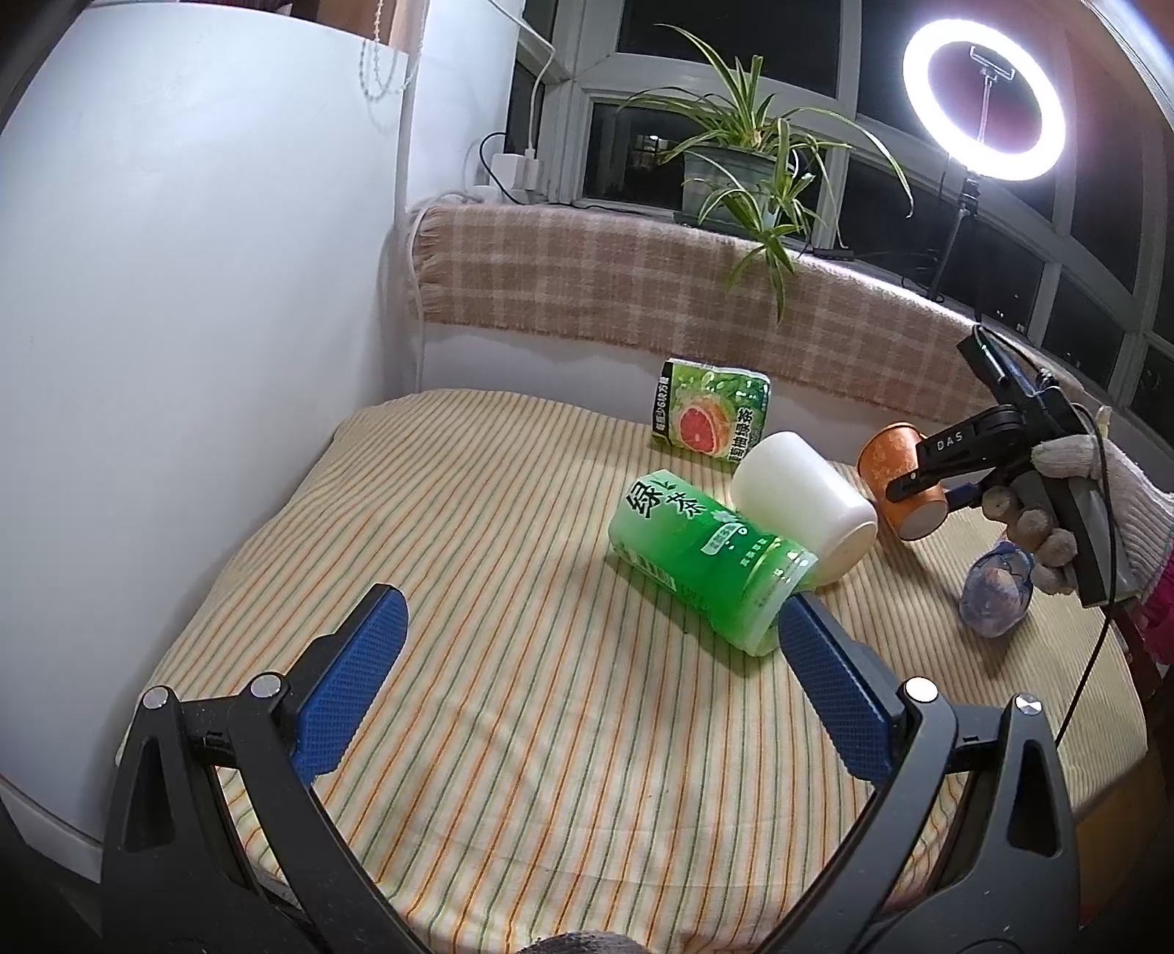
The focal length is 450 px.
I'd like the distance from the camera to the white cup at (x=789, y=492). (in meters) 0.278 meters
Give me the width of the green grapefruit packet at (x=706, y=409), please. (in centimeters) 9.5 centimeters
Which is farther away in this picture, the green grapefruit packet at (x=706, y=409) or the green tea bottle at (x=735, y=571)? the green grapefruit packet
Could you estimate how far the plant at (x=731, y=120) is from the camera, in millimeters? 426 millimeters
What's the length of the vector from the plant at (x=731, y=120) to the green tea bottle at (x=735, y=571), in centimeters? 54.2 centimeters
